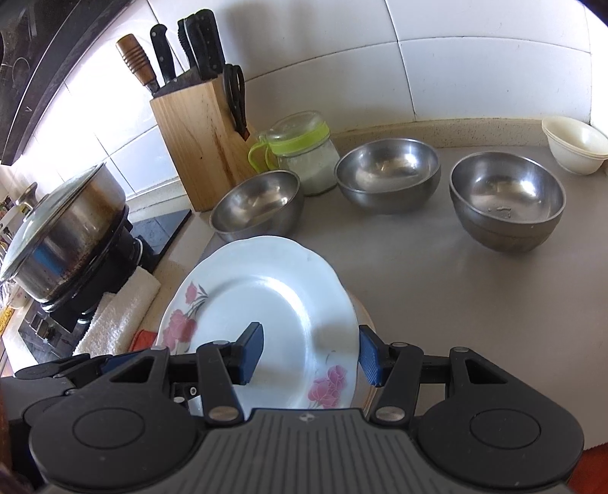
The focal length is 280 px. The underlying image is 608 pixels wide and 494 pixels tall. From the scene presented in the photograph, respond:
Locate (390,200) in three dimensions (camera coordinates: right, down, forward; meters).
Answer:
(0.081, -0.061, 0.264)

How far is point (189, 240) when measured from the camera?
1.382 feet

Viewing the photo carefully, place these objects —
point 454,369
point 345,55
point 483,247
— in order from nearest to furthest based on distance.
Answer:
1. point 454,369
2. point 483,247
3. point 345,55

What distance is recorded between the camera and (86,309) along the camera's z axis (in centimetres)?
35.6

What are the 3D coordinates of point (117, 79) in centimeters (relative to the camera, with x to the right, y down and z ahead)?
(-37.1, -35.9, 37.5)

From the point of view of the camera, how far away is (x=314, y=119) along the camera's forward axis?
32.3 cm

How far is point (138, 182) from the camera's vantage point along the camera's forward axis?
23.13 inches

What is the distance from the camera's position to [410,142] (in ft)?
0.963

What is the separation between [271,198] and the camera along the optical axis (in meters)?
0.348

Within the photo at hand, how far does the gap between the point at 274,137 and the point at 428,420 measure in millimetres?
339

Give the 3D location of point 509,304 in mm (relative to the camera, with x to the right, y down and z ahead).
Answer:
(161, 32, 183)

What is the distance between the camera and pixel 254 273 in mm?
176

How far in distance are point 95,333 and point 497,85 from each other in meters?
0.653

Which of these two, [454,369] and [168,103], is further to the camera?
[168,103]

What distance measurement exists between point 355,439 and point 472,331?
0.178m

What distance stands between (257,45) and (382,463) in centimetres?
45.2

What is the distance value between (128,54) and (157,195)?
1.266ft

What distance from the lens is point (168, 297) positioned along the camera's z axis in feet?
1.123

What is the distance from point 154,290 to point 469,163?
0.408 m

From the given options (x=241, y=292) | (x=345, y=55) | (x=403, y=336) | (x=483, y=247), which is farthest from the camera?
(x=345, y=55)

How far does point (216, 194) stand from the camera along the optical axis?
432mm

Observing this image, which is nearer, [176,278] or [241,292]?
[241,292]

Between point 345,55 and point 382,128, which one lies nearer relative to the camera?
point 345,55
